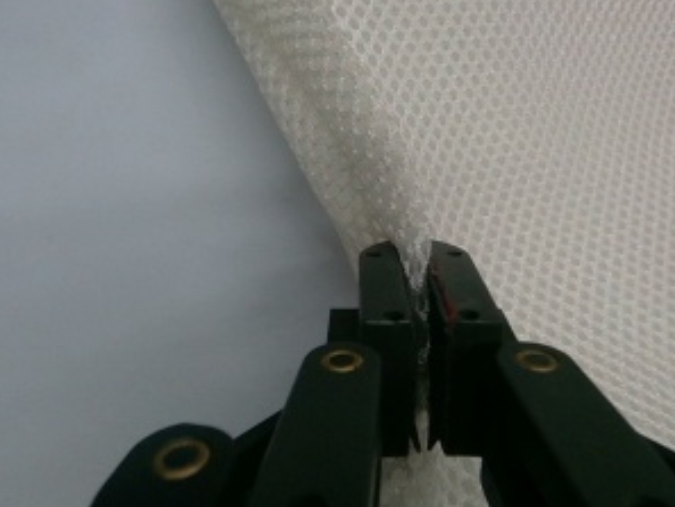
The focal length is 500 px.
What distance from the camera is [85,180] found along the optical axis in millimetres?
129

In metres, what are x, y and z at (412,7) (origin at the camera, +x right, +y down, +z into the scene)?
(0.024, -0.078, 0.155)

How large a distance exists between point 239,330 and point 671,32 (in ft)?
0.595

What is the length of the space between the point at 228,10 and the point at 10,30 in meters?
0.067

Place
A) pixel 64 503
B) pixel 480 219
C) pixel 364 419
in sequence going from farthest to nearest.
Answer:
pixel 480 219 → pixel 64 503 → pixel 364 419

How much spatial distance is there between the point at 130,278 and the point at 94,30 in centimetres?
8.0

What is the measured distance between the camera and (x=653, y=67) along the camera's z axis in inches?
6.60

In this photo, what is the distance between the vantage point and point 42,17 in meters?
0.149

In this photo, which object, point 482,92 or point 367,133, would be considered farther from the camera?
point 482,92

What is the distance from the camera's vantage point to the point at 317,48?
0.380 ft

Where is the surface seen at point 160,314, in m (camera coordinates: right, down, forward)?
(-0.041, 0.014, 0.117)

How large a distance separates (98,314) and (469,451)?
0.087 meters

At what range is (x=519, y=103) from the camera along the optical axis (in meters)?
0.156

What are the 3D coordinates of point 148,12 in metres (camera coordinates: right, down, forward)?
(-0.058, -0.074, 0.154)

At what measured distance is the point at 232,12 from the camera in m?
0.130

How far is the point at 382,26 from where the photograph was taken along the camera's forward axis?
151mm

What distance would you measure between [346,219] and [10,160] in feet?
0.289

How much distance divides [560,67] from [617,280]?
7.6 centimetres

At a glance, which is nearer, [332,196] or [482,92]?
[332,196]

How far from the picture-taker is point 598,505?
0.047 m

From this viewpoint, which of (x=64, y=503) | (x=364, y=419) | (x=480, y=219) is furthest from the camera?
(x=480, y=219)

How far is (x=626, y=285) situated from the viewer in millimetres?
135
